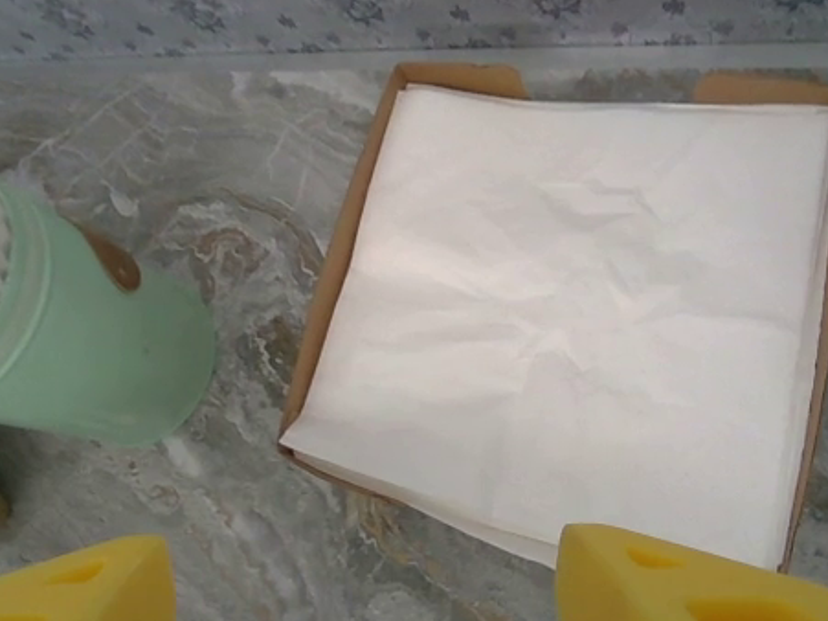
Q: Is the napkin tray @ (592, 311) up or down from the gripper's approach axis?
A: down
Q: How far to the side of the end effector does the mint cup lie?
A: left 13 centimeters
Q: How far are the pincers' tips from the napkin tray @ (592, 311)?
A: 24 centimeters
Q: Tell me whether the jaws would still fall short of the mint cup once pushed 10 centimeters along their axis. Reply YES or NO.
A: YES
